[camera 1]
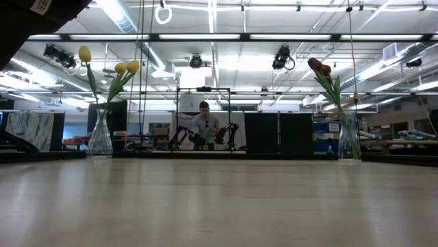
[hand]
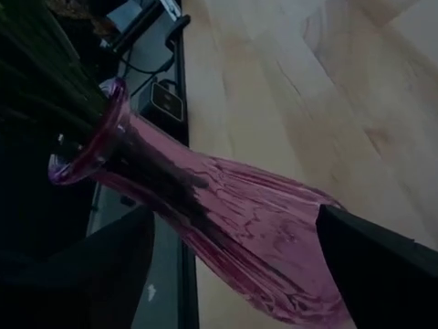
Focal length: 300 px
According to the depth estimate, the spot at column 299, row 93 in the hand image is 10 inches from the camera.
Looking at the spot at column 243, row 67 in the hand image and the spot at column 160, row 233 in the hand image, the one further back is the spot at column 243, row 67 in the hand image.
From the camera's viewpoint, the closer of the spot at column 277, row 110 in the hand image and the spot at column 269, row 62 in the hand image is the spot at column 277, row 110 in the hand image.
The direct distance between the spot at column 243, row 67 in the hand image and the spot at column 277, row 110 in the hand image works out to 4 inches.
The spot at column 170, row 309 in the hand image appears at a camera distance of 9 inches.
